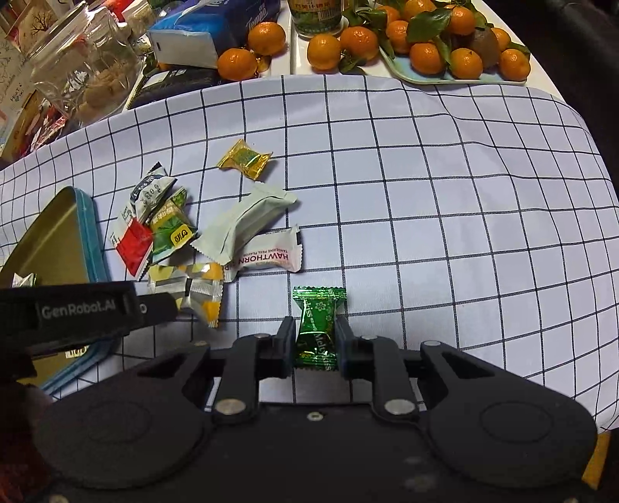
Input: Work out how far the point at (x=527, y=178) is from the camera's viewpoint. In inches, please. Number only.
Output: 8.5
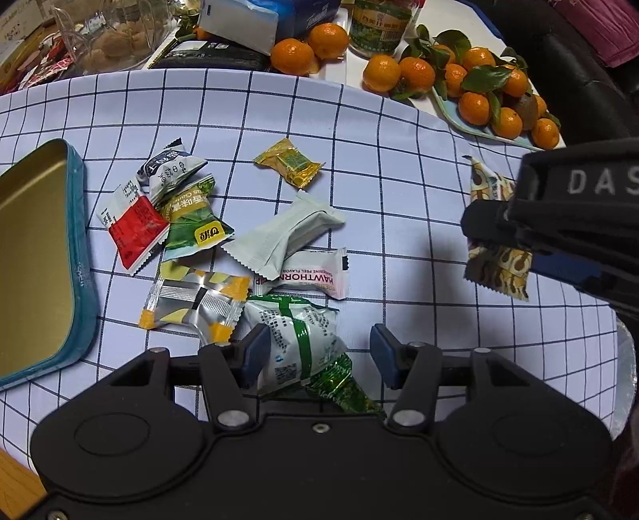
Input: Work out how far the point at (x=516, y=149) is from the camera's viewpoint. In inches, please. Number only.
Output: 11.1
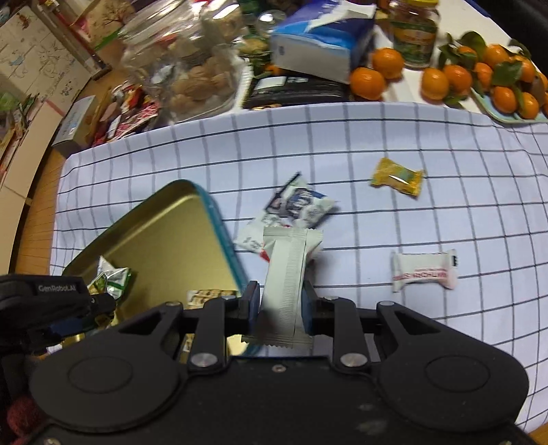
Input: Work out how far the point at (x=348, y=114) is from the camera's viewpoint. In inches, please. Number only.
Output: 9.7
